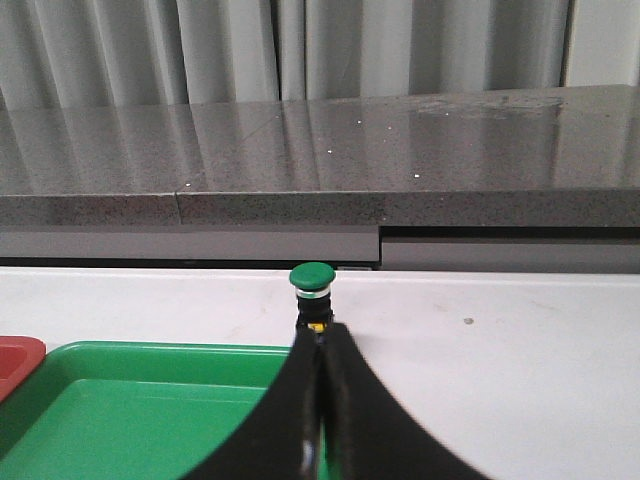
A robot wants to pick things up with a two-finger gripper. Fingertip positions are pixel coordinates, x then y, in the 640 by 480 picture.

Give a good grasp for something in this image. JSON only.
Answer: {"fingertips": [[280, 307], [349, 301]]}

